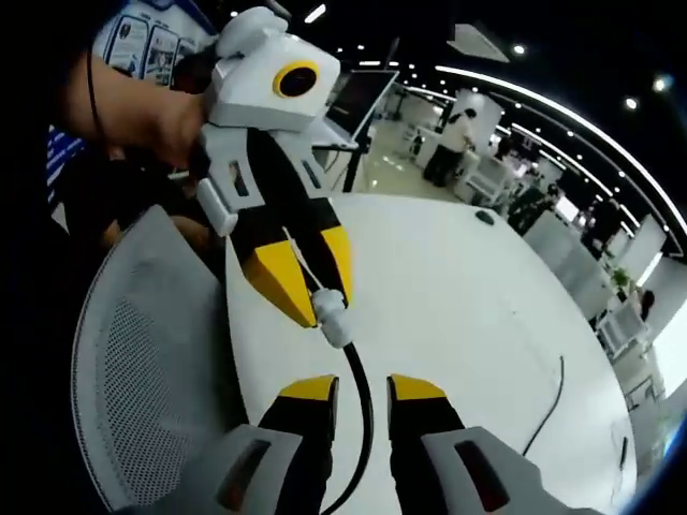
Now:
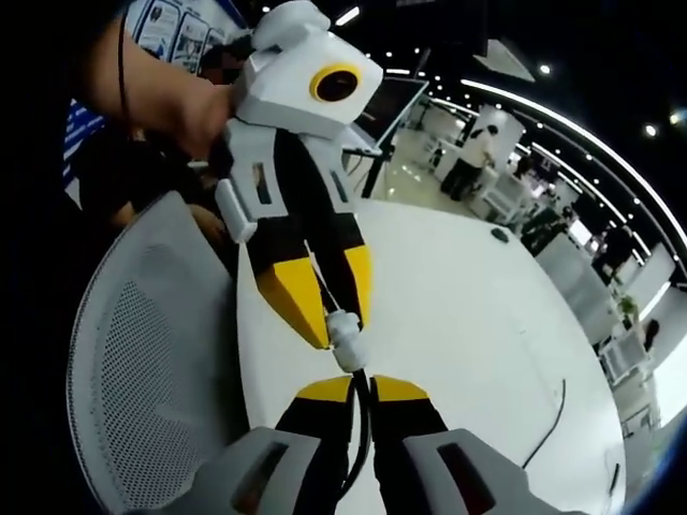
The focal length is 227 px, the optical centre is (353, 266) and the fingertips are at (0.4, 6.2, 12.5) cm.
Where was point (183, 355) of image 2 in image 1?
[179, 363]
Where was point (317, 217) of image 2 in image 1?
[292, 204]
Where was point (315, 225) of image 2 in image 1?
[291, 212]
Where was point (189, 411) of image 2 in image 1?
[190, 416]
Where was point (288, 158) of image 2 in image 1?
[260, 153]
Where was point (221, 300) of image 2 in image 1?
[212, 306]
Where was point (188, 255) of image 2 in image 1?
[175, 263]
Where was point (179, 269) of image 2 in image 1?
[168, 279]
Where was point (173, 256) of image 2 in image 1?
[161, 265]
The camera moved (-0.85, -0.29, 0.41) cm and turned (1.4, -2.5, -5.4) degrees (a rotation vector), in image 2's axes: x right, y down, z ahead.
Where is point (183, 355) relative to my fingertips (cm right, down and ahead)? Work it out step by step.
Same point in image 1: (179, 363)
Lens distortion: too large to triangulate
Depth by eye ≈ 18.3 cm
Right of the camera ≈ -18.6 cm
Down from the camera ≈ 9.8 cm
Offset = (right, down, depth) - fingertips = (-18.6, 9.8, 18.3) - (0.4, 6.2, 12.5) = (-19.0, 3.6, 5.8) cm
If I closed now, would that point be between the fingertips? no
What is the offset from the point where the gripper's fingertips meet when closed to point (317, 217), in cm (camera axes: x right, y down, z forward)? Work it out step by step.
Same point in image 1: (292, 204)
Lens distortion: too large to triangulate
Depth by eye ≈ 13.5 cm
Right of the camera = (x - centre x) × depth / focal length = (317 - 353) × 13.5 / 227 = -2.1 cm
Down from the camera = (y - centre y) × depth / focal length = (217 - 266) × 13.5 / 227 = -2.9 cm
Offset = (right, down, depth) - fingertips = (-2.1, -2.9, 13.5) - (0.4, 6.2, 12.5) = (-2.5, -9.1, 1.0) cm
If I closed now, would that point be between the fingertips? no
